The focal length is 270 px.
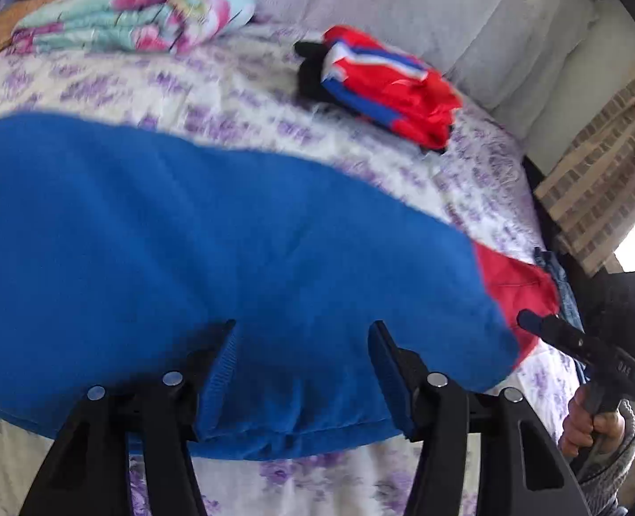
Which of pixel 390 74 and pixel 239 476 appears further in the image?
pixel 390 74

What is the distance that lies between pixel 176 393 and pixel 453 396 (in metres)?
0.082

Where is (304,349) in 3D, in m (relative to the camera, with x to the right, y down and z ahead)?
(-0.006, 0.044, 0.126)

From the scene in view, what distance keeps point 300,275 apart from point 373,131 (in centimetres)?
31.8

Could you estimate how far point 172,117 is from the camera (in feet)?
0.641

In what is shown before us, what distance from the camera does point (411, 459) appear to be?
0.373 feet

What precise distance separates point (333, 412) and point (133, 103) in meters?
0.279

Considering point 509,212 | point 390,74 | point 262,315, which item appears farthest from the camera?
point 509,212

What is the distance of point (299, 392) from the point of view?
111 millimetres

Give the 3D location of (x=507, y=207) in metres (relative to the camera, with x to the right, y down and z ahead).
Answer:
(0.519, -0.138, 0.604)

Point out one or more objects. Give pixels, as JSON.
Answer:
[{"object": "folded pastel floral blanket", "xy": [139, 17]}]

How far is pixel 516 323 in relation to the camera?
0.229 m

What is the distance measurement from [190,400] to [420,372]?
0.242 ft

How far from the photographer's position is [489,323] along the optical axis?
8.18 inches

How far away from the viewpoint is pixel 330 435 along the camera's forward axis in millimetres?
106

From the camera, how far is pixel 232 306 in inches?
4.73

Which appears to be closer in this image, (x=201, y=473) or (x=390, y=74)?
(x=201, y=473)

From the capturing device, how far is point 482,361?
0.180 m
